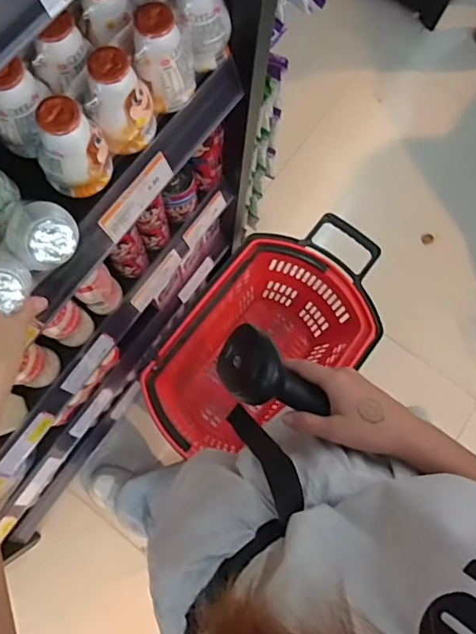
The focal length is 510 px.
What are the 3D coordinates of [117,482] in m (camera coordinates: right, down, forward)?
(-0.281, 0.379, 1.223)

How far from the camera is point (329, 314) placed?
1181mm

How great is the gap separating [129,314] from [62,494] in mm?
708

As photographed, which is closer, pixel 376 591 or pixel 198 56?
pixel 376 591

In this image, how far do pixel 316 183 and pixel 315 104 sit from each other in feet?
0.85

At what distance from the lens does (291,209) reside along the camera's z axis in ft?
5.74

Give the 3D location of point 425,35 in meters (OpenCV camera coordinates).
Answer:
(0.627, -0.947, 1.632)

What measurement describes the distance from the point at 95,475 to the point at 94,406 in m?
0.37

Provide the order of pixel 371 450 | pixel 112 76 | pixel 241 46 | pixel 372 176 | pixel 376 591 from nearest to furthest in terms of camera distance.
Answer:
1. pixel 376 591
2. pixel 112 76
3. pixel 371 450
4. pixel 241 46
5. pixel 372 176

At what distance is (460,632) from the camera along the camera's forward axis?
23.5cm

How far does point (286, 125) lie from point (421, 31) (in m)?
0.56

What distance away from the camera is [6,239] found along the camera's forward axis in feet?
1.21

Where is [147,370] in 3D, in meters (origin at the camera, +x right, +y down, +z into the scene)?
(-0.176, 0.100, 0.999)

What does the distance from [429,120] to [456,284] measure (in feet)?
1.80

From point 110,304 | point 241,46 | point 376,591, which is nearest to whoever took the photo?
point 376,591

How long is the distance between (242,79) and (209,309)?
58.1 centimetres

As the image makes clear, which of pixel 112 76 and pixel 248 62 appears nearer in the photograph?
pixel 112 76

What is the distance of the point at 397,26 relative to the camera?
1.60m

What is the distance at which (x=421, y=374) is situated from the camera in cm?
137.5

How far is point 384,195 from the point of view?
1.61 meters

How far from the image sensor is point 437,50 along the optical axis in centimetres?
163.0

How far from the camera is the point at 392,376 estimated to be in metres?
1.42

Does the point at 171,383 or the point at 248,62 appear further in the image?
the point at 171,383
